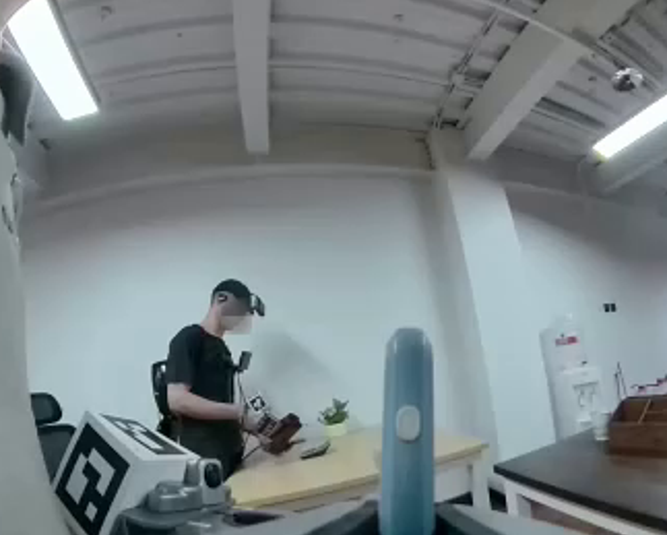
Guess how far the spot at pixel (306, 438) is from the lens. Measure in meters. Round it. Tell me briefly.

Relative to the camera, the spot at pixel (306, 438) sits at a depth of 1.74 meters.

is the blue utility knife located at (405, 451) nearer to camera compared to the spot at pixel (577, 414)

yep

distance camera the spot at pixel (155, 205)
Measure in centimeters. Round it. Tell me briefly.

In this image, the depth of the spot at pixel (155, 205) is roughly 221 centimeters.

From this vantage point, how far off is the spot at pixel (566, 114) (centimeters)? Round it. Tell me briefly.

The estimated depth of the spot at pixel (566, 114) from the camera is 221 centimeters.

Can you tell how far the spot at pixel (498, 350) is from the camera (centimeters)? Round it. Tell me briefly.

The spot at pixel (498, 350) has a depth from the camera of 182 centimeters.

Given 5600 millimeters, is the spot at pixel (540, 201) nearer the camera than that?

yep

